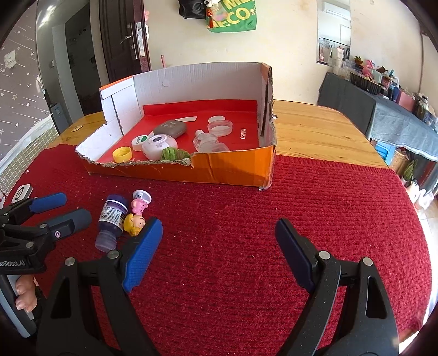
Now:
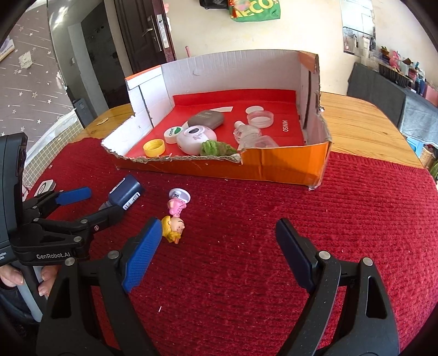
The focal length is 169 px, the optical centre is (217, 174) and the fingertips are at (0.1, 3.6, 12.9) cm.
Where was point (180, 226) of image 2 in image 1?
[141, 222]
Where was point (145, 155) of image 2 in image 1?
[113, 161]
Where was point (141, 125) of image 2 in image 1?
[112, 133]
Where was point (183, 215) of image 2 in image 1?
[145, 214]
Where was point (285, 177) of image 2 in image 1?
[235, 179]
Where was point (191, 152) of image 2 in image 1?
[153, 158]
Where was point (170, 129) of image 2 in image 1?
[137, 137]
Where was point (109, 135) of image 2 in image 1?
[82, 142]
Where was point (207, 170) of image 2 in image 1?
[165, 174]
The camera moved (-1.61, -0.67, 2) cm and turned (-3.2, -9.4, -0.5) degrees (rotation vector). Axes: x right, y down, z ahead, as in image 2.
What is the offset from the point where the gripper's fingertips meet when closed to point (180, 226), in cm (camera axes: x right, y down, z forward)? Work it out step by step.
In image 1: (141, 222)
Lens distortion: too large to triangulate
Estimated depth ≈ 13.2 cm
Right of the camera ≈ -3.0 cm
Down from the camera ≈ 4.2 cm
From the fingertips = (right, down, depth) − fingertips = (-3.0, 4.2, 13.2) − (0.1, 3.6, 12.9) = (-3.1, 0.6, 0.3) cm
Is that point where the fingertips would close? maybe
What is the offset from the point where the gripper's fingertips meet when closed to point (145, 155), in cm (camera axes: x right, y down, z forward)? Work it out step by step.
In image 1: (113, 161)
Lens distortion: too large to triangulate
Estimated depth ≈ 22.5 cm
Right of the camera ≈ -10.4 cm
Down from the camera ≈ -2.7 cm
From the fingertips = (right, down, depth) − fingertips = (-10.4, -2.7, 22.5) − (0.1, 3.6, 12.9) = (-10.5, -6.3, 9.6) cm
Is that point where the fingertips would close? no
